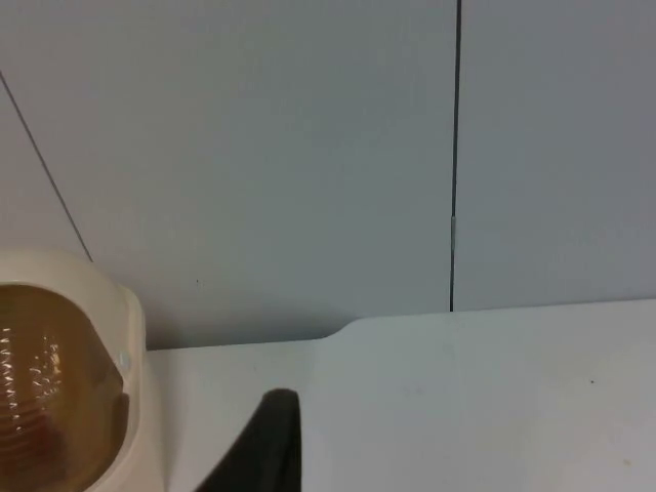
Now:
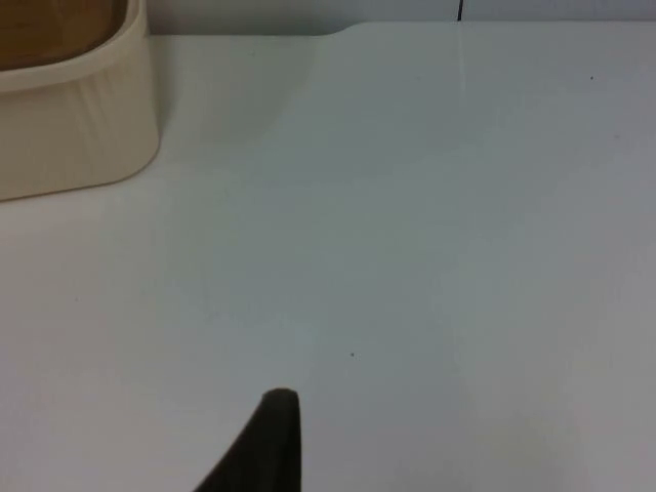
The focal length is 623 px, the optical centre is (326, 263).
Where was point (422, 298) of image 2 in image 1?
out of view
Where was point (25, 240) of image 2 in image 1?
out of view
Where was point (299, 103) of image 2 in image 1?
[305, 432]
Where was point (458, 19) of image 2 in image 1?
[451, 311]
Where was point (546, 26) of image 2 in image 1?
[539, 311]
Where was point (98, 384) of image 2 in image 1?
out of view
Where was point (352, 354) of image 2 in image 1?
out of view
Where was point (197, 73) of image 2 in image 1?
[203, 398]
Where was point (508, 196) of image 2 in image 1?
out of view
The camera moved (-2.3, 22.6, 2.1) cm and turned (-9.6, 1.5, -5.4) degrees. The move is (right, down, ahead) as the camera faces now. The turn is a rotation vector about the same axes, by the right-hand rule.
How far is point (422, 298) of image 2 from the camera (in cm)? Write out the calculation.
In image 1: out of view, so can't triangulate
Depth ≈ 47.4 cm
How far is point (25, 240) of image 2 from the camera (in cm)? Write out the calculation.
In image 1: out of view, so can't triangulate
Depth ≈ 52.9 cm
